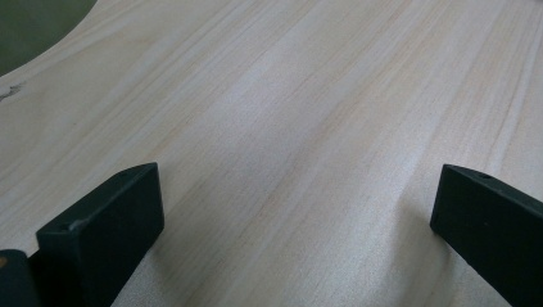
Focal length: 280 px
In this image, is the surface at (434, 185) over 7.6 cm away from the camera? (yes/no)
yes

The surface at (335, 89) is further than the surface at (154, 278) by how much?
The surface at (335, 89) is 3.5 cm farther back.

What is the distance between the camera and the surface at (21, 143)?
The surface at (21, 143) sits about 11.3 cm away.

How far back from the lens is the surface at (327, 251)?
Maybe 9.4 cm.

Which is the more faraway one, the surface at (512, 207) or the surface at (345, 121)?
The surface at (345, 121) is the farther one.

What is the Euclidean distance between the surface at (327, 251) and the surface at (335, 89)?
Looks like 7.0 cm.

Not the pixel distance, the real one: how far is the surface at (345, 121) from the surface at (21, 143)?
Approximately 13.3 cm.

